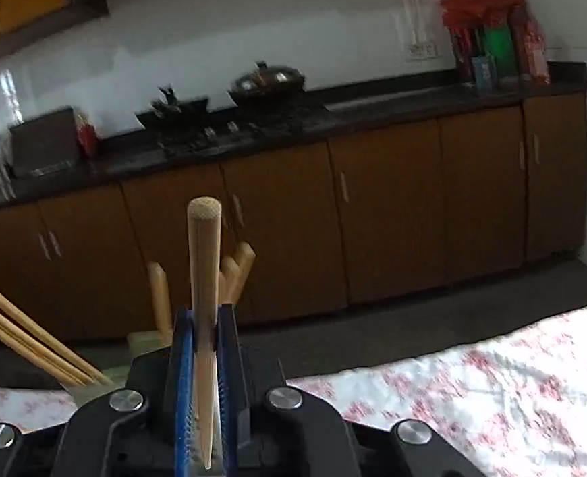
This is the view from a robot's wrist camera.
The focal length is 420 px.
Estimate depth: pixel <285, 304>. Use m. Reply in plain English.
The depth at pixel <285, 304> is 1.63 m.

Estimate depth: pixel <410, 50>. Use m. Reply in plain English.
The depth at pixel <410, 50> is 1.81 m.

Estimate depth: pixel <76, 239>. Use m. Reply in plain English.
The depth at pixel <76, 239> is 1.47 m.

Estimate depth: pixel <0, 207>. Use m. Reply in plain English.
The depth at pixel <0, 207> is 1.41 m.

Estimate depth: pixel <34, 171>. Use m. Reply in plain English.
The depth at pixel <34, 171> is 1.83 m.

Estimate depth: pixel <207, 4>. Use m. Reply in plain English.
The depth at pixel <207, 4> is 1.69 m.

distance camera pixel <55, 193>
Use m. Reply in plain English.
Measured from the camera, pixel <55, 193> is 1.40 m away.

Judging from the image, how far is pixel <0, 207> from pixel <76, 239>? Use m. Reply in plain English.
The estimated distance from pixel <76, 239> to pixel <0, 207> is 0.38 m.

